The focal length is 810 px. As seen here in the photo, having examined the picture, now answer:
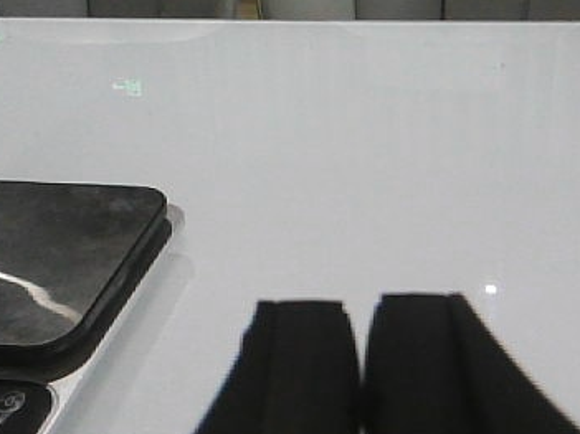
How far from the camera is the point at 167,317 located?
439 millimetres

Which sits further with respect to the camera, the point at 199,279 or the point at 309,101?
the point at 309,101

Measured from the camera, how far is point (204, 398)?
0.385 metres

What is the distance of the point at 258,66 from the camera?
2.510 ft

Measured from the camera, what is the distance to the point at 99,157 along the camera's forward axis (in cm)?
61.5

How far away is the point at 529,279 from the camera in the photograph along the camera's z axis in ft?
1.472

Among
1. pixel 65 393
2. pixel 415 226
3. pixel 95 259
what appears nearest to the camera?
pixel 65 393

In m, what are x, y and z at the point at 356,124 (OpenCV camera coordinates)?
(0.052, -0.073, 0.637)

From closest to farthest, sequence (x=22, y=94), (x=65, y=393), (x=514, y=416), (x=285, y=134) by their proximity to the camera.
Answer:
(x=514, y=416) < (x=65, y=393) < (x=285, y=134) < (x=22, y=94)

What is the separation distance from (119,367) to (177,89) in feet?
1.211

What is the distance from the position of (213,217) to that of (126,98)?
0.233m

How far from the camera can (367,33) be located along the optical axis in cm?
83.3

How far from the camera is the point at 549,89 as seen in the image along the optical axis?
0.676 metres

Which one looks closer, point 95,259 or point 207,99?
point 95,259

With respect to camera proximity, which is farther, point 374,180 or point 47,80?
point 47,80

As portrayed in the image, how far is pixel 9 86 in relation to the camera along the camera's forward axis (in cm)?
75.5

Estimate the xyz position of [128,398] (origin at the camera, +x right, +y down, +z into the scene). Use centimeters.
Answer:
(-7.3, 8.2, 38.9)

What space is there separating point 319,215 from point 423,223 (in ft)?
0.218

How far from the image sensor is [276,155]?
60.0cm

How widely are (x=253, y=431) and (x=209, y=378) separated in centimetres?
31.5

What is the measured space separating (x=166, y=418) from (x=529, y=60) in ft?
1.687

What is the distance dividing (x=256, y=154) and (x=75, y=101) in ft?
0.671

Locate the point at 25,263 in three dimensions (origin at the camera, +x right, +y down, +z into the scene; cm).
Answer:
(-13.1, 2.2, 42.2)
